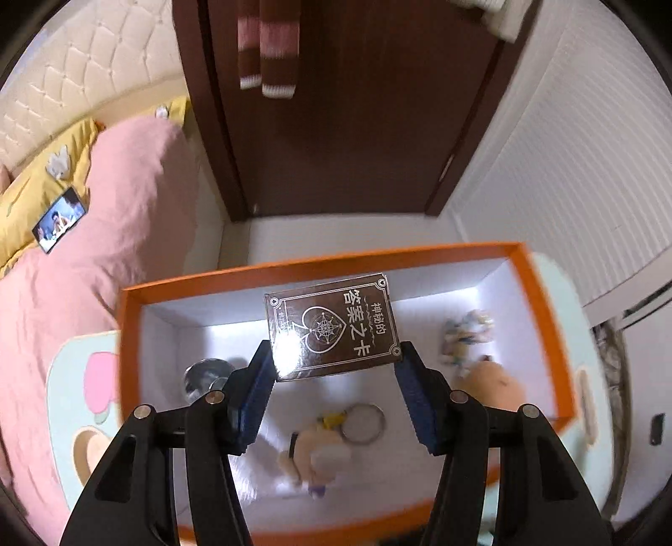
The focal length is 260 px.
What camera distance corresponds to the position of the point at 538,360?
0.12 meters

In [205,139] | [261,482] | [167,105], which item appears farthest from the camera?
[205,139]

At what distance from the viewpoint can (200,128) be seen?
51.6cm

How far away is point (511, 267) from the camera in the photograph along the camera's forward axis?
147 mm

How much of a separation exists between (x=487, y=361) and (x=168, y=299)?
0.669 feet

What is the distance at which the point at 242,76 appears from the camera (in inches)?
14.40

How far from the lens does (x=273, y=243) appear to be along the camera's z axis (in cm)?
89.2

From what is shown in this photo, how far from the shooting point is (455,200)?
846 millimetres

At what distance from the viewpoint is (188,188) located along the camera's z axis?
0.52 m

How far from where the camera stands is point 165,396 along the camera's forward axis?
118 mm

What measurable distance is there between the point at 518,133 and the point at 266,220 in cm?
90.4

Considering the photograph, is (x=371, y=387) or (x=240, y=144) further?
(x=240, y=144)

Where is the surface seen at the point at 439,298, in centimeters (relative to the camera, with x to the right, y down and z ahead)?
(8.0, 1.3, 18.1)

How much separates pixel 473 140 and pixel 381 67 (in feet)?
1.24

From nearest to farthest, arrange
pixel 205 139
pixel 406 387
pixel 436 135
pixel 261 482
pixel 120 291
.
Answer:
pixel 406 387, pixel 261 482, pixel 120 291, pixel 205 139, pixel 436 135

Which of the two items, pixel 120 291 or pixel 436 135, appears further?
pixel 436 135

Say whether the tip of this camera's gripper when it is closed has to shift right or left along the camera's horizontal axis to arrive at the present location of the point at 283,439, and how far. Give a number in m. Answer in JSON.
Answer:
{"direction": "left", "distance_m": 0.030}

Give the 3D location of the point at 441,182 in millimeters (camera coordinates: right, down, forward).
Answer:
(380, -351, 804)

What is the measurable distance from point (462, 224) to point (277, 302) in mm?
932

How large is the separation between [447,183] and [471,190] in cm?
9.1

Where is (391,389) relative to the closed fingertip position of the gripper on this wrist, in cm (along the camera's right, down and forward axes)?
(3.7, 3.3, 2.1)

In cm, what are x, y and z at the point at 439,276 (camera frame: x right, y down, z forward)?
(6.8, -0.4, 15.5)

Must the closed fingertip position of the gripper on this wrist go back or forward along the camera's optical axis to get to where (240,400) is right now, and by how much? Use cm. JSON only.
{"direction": "back", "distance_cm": 6.0}

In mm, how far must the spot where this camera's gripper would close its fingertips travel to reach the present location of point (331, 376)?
32

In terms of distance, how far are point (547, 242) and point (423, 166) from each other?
45.6 centimetres

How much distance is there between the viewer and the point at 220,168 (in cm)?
65.9
